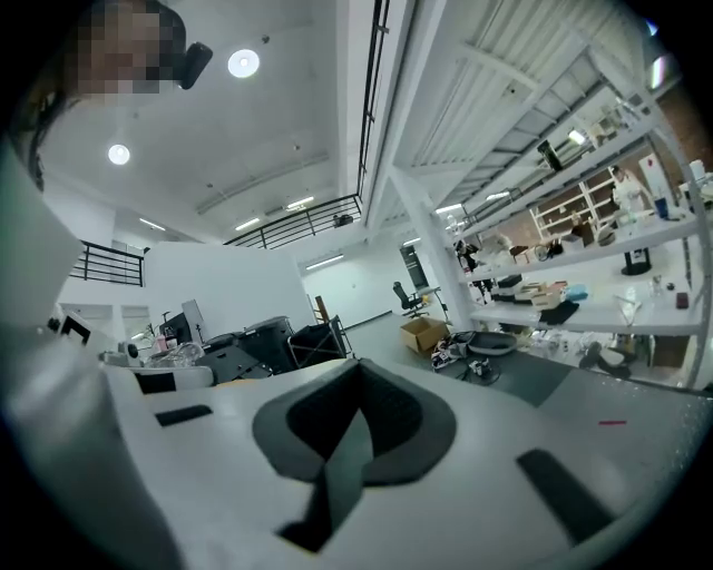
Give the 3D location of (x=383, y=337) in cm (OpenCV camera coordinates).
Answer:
(55.8, 128.6, 352.0)

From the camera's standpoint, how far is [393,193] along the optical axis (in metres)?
3.114

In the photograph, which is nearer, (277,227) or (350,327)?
(277,227)

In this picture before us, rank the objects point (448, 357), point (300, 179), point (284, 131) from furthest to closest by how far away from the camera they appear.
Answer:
point (300, 179)
point (284, 131)
point (448, 357)

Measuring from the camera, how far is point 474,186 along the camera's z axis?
1548mm

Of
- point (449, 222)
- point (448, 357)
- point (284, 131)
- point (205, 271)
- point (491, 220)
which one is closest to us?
point (491, 220)

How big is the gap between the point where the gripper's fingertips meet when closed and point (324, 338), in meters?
1.865

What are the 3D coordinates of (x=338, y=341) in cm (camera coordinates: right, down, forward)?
(-23.7, 74.8, 193.8)

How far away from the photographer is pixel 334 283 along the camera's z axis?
627.2 cm

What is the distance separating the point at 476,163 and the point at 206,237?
1097.7 centimetres

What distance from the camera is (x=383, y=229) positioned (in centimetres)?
508.1

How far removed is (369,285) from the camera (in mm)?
6345

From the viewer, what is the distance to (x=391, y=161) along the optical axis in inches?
79.73

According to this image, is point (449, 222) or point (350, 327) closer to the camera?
point (449, 222)

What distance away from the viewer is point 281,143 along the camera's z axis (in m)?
4.703

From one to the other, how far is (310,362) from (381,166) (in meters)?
2.964

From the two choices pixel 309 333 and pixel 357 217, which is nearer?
pixel 309 333

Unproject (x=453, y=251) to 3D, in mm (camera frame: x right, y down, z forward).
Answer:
(1175, -337, 1898)

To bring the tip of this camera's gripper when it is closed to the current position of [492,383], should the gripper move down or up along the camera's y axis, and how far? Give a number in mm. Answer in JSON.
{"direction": "down", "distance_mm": 776}

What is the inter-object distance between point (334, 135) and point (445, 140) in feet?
13.175

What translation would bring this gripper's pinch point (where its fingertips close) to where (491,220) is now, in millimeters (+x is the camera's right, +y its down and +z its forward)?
(1086, -518, 1011)

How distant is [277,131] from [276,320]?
19.669ft

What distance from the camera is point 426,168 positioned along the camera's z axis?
2682 millimetres

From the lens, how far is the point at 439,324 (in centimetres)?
198.3

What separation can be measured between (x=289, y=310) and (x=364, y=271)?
3967 mm

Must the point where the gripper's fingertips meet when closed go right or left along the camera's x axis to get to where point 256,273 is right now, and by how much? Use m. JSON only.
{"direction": "left", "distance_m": 1.832}

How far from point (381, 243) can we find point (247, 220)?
7.211 meters
